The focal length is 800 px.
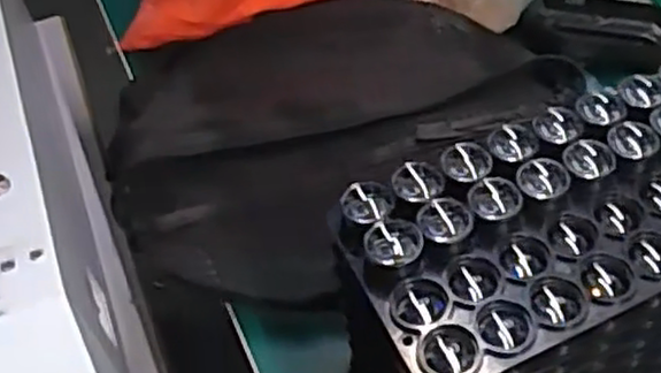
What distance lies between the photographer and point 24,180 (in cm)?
57.5

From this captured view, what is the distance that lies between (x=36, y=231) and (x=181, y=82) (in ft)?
0.451

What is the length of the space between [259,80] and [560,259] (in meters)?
0.270

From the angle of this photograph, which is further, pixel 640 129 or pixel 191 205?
pixel 191 205

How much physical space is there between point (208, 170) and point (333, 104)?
0.294 feet

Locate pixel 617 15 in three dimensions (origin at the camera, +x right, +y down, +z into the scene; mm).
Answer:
(211, -125, 563)

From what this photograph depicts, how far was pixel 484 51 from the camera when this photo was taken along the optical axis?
1.716 feet

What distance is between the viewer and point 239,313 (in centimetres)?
44.7

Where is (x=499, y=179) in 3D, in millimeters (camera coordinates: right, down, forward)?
(72, -3, 330)

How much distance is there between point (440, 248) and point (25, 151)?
378mm

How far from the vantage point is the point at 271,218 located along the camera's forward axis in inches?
19.06

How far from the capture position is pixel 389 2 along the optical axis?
0.541 metres

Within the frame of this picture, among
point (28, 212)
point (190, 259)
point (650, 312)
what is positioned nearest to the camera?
point (650, 312)

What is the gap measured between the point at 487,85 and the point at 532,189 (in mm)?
187

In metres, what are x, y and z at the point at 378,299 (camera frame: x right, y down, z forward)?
(0.020, 0.044, 0.312)

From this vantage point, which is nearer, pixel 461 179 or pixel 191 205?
pixel 461 179

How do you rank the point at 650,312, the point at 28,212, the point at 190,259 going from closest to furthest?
the point at 650,312, the point at 190,259, the point at 28,212

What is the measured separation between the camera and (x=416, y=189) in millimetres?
331

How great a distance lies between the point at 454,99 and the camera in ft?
1.649

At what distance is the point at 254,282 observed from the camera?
17.81 inches

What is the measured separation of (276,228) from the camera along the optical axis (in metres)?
0.481

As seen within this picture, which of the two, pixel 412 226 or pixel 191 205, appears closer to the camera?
pixel 412 226

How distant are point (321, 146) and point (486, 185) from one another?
196 millimetres
